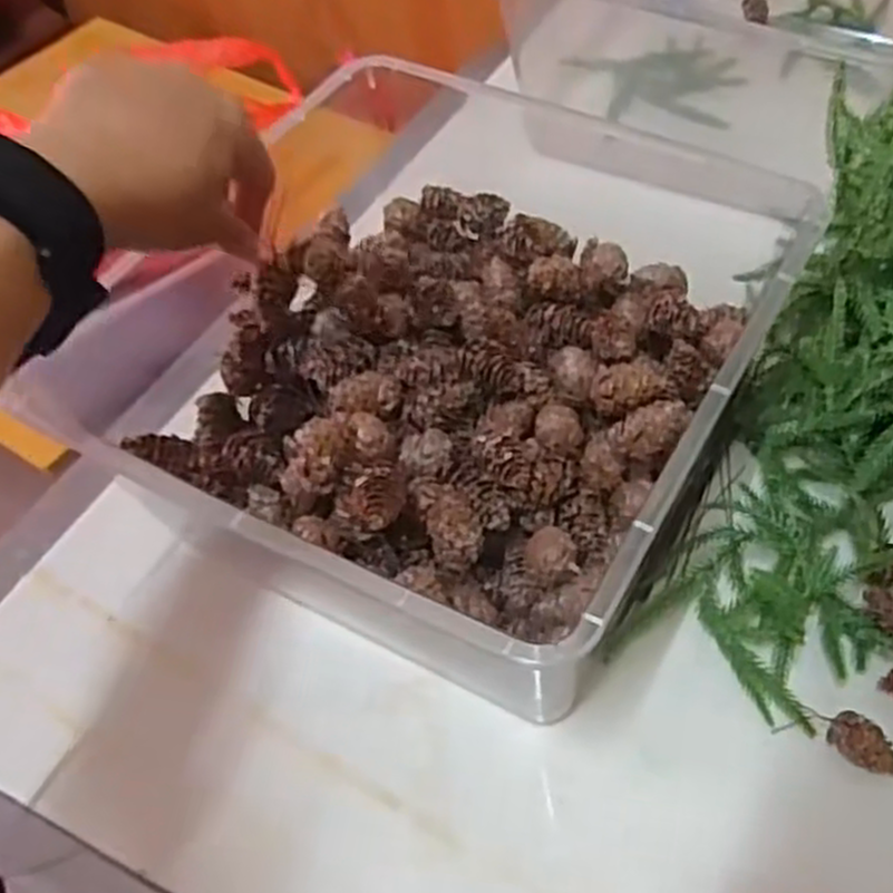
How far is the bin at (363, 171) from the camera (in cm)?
46.8
